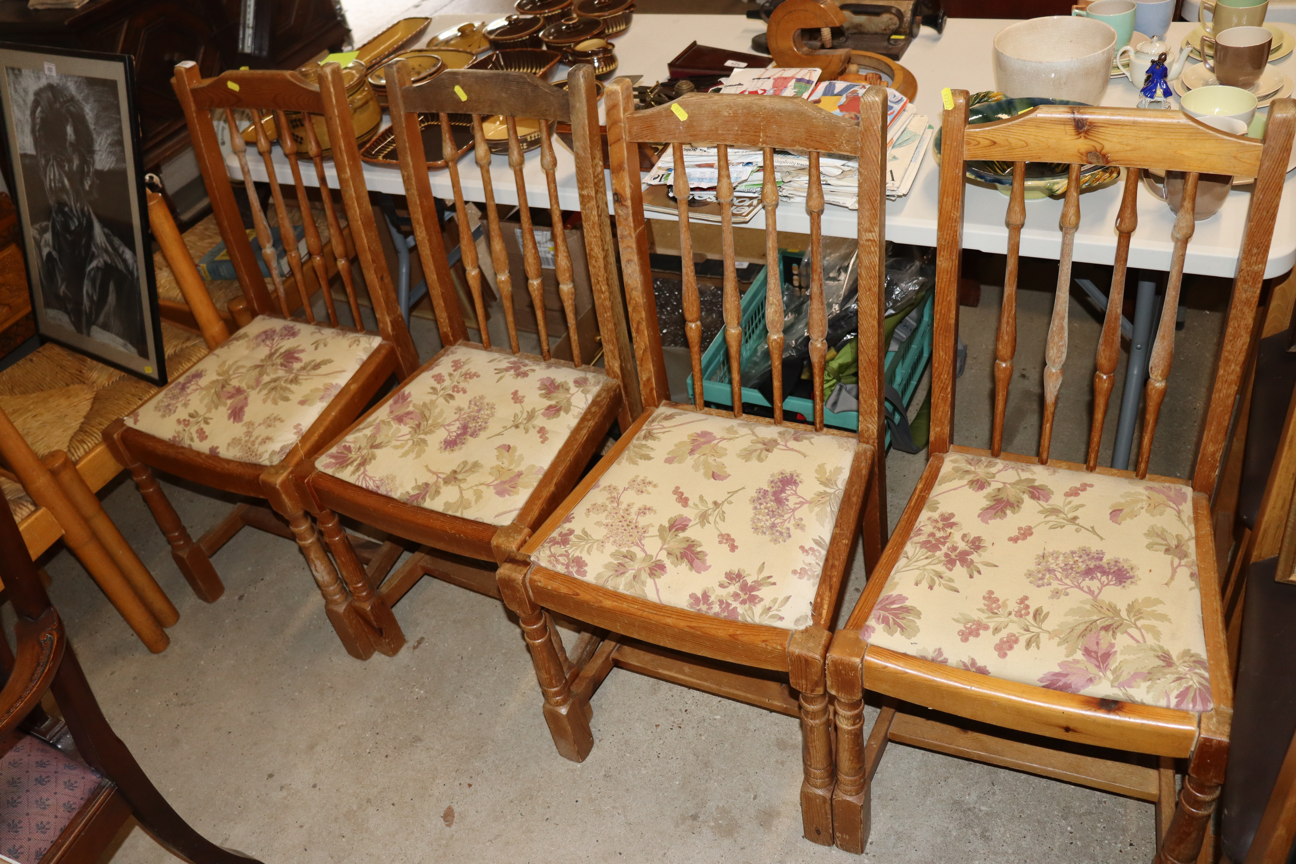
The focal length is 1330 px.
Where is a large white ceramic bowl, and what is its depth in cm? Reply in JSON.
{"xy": [1055, 58], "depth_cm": 217.5}
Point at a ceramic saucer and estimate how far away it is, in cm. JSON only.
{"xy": [1256, 88], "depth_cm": 208.8}
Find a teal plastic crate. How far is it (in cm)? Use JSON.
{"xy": [756, 345], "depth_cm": 264.0}
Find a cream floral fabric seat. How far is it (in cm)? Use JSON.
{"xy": [1052, 583], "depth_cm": 179.5}
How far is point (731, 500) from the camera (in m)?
1.989
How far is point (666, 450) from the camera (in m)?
2.095
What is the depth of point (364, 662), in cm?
250.8
